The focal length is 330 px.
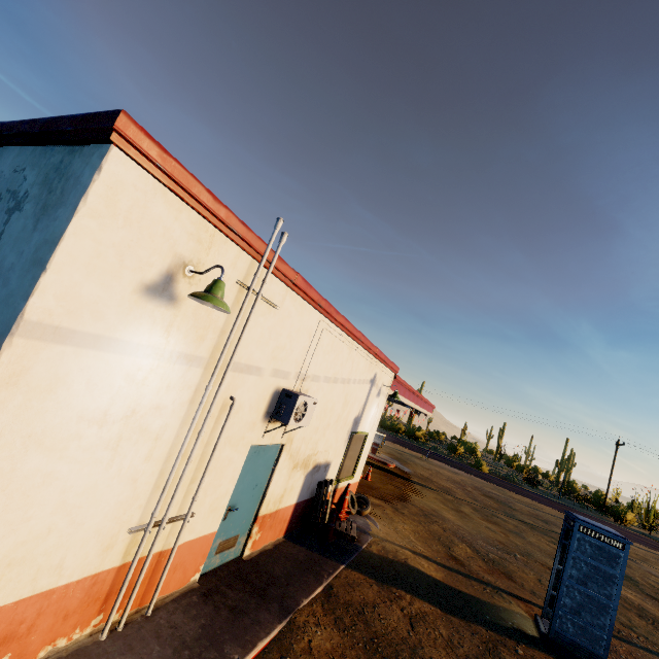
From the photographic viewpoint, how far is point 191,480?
4504 mm

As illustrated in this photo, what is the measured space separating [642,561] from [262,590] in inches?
967

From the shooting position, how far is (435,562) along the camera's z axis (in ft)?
30.2

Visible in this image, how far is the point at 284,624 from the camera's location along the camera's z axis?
5.00 metres

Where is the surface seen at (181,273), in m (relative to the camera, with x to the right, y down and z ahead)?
(-1.61, -0.61, 3.60)

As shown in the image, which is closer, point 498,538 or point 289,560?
point 289,560

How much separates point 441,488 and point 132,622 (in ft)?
64.4

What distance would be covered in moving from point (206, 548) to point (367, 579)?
3881mm

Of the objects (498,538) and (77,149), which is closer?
(77,149)

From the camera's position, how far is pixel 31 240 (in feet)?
9.20

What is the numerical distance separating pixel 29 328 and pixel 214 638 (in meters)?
4.46

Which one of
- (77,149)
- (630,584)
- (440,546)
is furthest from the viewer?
(630,584)

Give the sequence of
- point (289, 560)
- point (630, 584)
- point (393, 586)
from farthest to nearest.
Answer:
point (630, 584)
point (393, 586)
point (289, 560)

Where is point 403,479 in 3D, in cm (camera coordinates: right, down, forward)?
(427, 870, 1912)

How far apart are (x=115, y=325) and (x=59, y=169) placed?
1499 millimetres

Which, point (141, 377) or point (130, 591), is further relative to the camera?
point (130, 591)

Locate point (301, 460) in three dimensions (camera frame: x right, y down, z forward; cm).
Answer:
(-63, 291, 730)

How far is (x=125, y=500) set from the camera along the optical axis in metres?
3.69

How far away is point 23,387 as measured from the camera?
2.63m

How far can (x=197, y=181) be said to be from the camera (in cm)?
339

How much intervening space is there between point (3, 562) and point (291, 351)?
13.3 feet

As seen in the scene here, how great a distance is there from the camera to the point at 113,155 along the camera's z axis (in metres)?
2.77

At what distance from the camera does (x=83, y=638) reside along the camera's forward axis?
12.1ft
